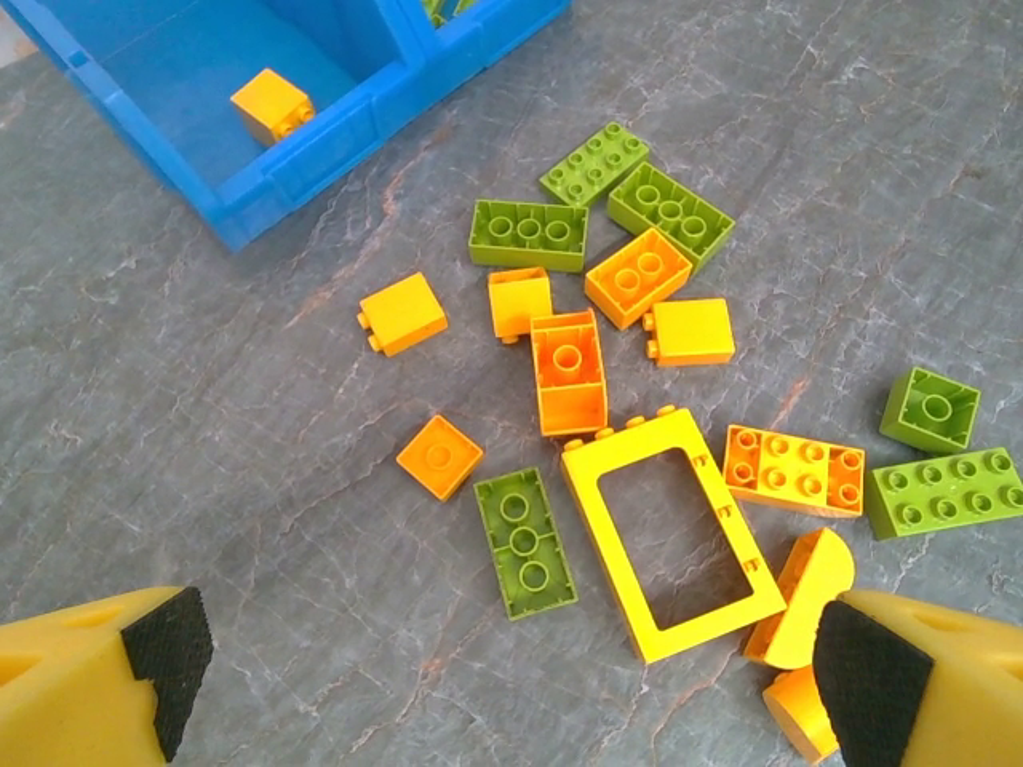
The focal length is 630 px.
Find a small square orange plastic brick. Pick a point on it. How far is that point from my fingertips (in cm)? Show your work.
Where the fingertips would meet: at (511, 617), depth ≈ 9.4 cm
Small square orange plastic brick: at (441, 456), depth ≈ 31.6 cm
Forward = object depth - fingertip depth = 31.6 - 9.4 = 22.2 cm
Right of the fingertips ≈ -3.2 cm
Down from the fingertips ≈ 0.1 cm
Distance = √(forward² + right² + down²) = √(22.2² + (-3.2)² + 0.1²) = 22.4 cm
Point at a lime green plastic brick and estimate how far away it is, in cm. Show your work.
Location: (534, 576)
Edge pixels: (504, 477), (544, 610)
Span in the image = √((544 - 504)² + (610 - 477)²) = 139 px
Physical span ≈ 6.3 cm
Depth = focal length × physical span / span in the image = 630 × 6.3 / 139 = 28.6 cm
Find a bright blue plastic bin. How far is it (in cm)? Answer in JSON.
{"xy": [162, 64], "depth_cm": 44.0}
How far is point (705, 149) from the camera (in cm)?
38.8
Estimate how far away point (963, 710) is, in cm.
6.5
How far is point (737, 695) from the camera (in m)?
0.279
